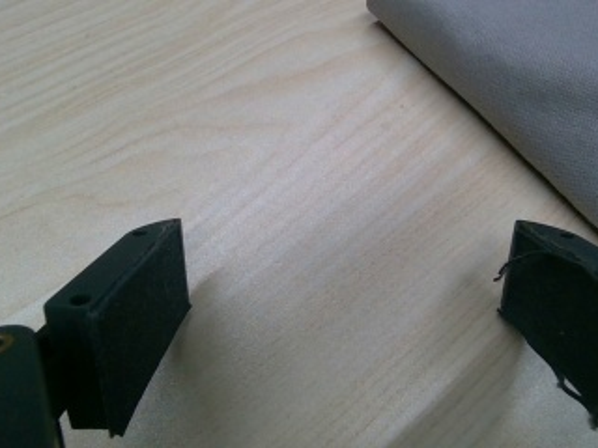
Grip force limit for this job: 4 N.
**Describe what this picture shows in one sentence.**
Two black gripper fingers are spread apart over a pale wood-grain surface, with the edge of a grey, fabric-like item at the upper right.

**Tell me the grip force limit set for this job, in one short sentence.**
The grip force limit is 4 N.

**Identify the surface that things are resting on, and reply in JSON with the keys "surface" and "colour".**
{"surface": "wood-grain surface", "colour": "pale beige"}

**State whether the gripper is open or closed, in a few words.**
Open, fingers apart.

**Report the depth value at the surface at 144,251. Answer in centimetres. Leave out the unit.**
7.6

